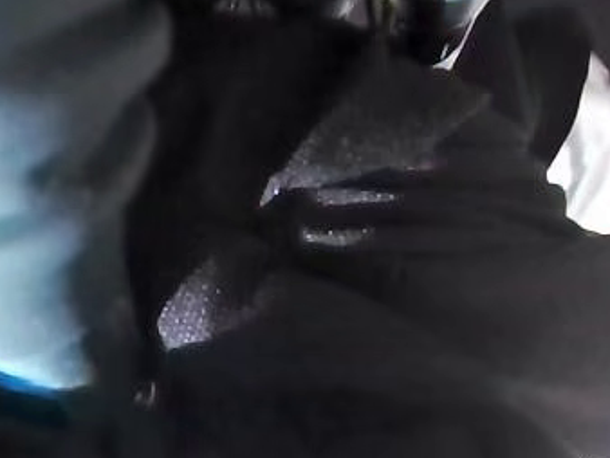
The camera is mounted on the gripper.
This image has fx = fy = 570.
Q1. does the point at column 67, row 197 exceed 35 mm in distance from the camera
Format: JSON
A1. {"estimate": true}

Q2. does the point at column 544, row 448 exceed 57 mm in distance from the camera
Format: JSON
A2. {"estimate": true}

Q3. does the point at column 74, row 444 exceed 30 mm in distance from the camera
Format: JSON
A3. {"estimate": true}

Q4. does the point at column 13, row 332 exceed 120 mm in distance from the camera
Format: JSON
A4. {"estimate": false}

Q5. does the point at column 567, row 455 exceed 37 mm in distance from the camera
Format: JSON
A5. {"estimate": true}

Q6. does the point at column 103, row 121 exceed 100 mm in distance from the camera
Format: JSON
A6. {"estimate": false}

